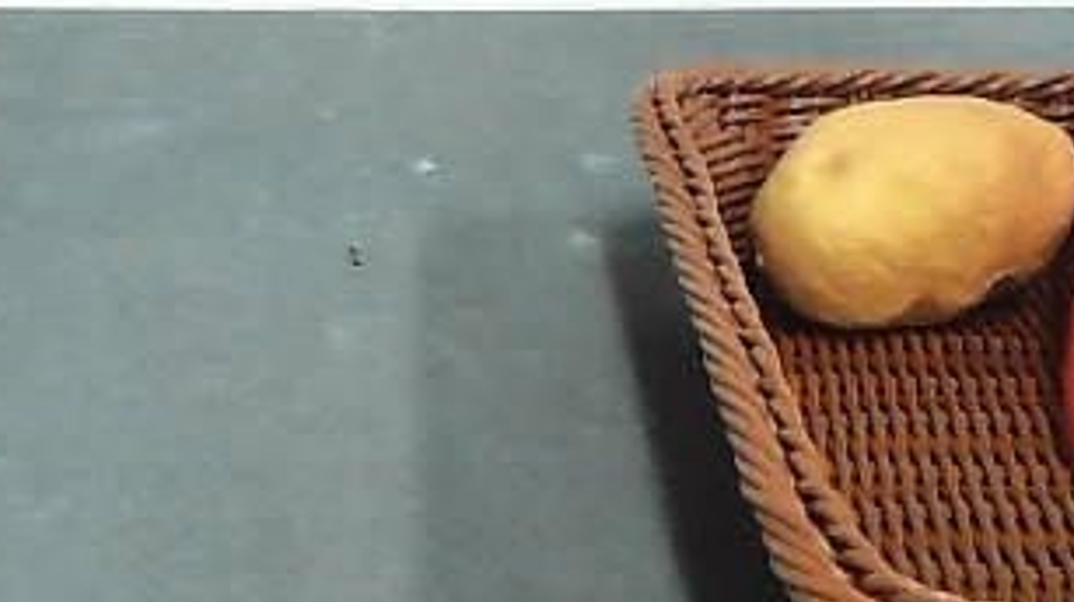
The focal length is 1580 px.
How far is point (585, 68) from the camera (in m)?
0.670
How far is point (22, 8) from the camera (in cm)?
71.5
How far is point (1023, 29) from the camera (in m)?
0.738
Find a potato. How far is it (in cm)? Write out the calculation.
Pixel: (907, 208)
Opposite edges: (909, 100), (923, 320)
Apparent span = sqrt((923 - 909)^2 + (320 - 100)^2) = 220 px
True span: about 5.9 cm
Distance = focal length * true span / apparent span = 1580 * 5.9 / 220 = 42.4 cm
